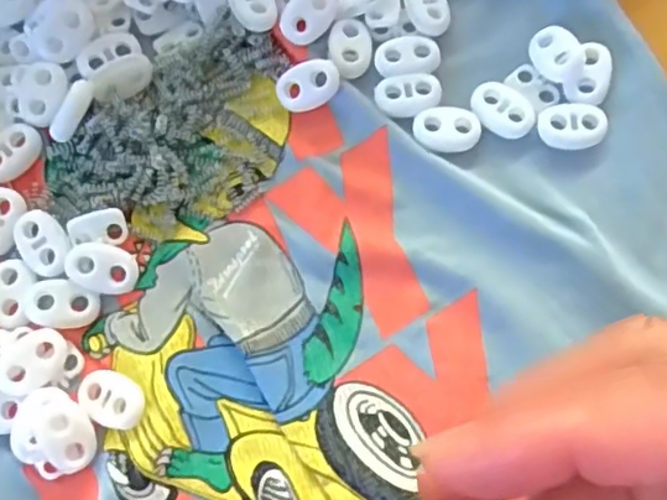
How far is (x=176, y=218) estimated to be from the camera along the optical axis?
0.767 ft

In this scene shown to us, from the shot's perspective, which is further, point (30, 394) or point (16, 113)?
point (16, 113)

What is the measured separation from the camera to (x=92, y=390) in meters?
0.213

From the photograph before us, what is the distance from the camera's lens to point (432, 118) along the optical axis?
0.770 feet

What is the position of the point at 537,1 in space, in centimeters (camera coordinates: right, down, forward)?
(7.2, -8.7, 24.9)

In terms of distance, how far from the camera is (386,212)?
0.233 metres

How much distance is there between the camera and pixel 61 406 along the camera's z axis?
211 mm

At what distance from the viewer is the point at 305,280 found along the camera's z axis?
0.227 metres

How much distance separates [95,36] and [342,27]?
3.36 inches

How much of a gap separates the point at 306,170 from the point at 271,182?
0.012 metres

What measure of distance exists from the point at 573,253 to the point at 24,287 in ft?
0.569

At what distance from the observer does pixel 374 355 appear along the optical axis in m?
0.220

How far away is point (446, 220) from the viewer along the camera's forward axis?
0.748 feet

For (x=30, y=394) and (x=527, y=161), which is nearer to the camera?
(x=30, y=394)

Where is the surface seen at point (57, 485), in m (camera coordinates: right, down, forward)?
(-0.082, 0.070, 0.210)

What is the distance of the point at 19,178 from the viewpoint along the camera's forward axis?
0.780 feet

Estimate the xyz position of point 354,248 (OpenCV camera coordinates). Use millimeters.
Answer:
(7, -1, 226)

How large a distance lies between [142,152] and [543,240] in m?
0.134

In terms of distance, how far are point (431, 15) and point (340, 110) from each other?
1.81 inches

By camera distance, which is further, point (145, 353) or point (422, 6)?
point (422, 6)

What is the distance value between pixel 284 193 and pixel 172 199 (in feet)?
0.121
